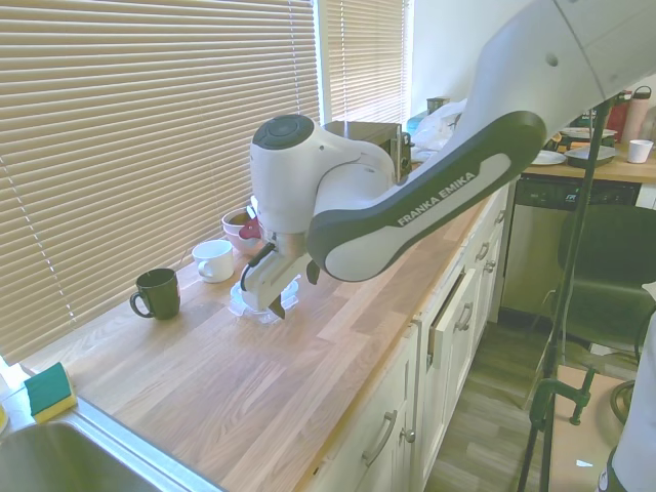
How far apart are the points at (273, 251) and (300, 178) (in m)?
0.14
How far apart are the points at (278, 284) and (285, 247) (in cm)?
7.3
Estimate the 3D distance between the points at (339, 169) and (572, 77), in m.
0.24
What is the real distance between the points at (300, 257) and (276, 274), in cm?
5.4
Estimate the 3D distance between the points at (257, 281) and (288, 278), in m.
0.08
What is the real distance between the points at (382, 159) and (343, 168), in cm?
5.4
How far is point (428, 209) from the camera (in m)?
0.39
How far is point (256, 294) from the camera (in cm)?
56.3
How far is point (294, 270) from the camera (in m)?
0.62
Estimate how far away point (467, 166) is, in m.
0.36
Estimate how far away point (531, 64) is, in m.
0.34
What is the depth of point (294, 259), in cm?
60.6
